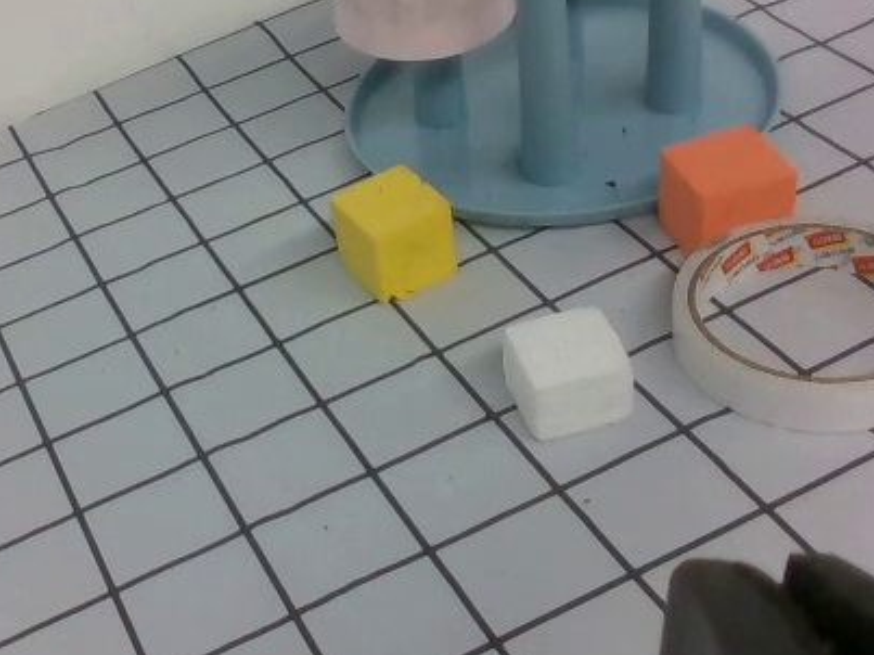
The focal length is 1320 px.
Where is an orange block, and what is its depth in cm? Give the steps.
Pixel: (723, 181)
Opposite edges: (660, 207), (786, 161)
Apparent span = sqrt((786 - 660)**2 + (207 - 161)**2) = 134 px
Real span ~ 4.8 cm
Distance from the camera = focal length * real span / apparent span = 1320 * 4.8 / 134 = 47.3 cm
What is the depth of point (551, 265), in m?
0.517
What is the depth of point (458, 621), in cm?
39.9
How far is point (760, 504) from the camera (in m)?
0.412
